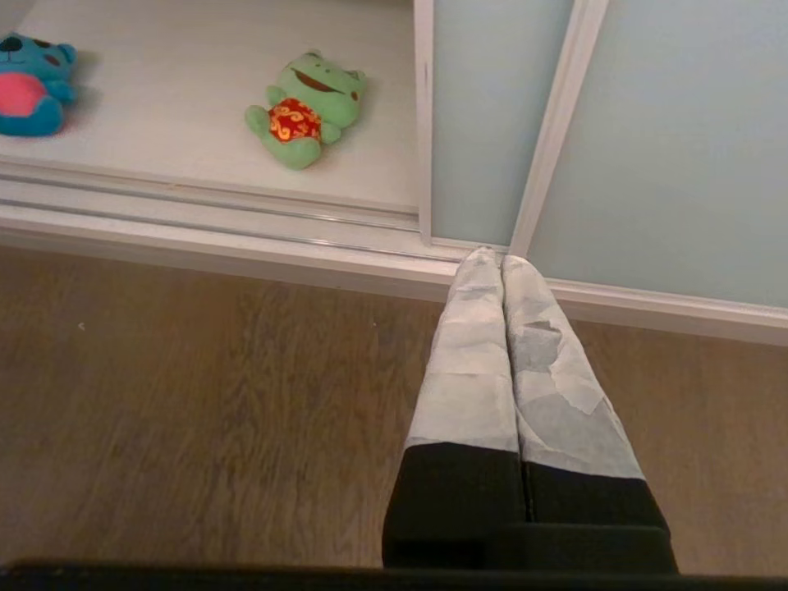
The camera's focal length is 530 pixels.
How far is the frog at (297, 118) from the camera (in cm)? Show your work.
Actual size ≈ 16.5 cm
Edges: (268, 151), (343, 69)
Size in the image = √((343 − 268)² + (151 − 69)²) = 111 px
Distance = focal length × actual size / size in the image = 530 × 16.5 / 111 = 78.8 cm
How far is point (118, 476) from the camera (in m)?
0.669
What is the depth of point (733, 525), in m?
0.690
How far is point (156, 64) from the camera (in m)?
0.871
